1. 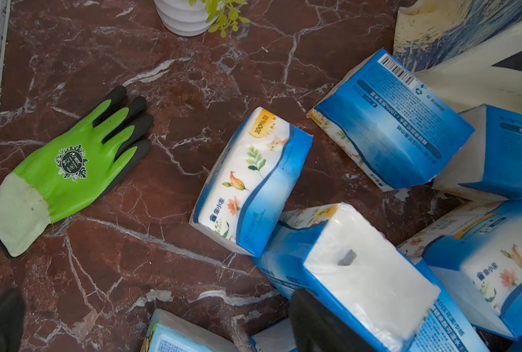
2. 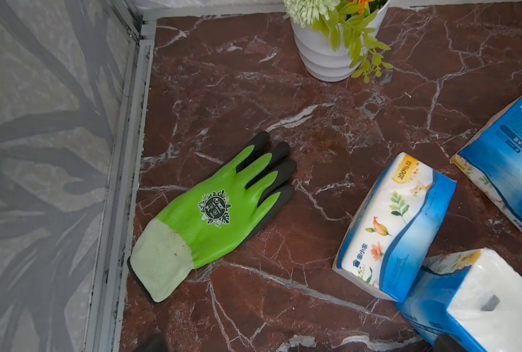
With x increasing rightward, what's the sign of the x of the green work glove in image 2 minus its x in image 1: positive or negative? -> positive
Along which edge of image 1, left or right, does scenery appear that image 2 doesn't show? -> right
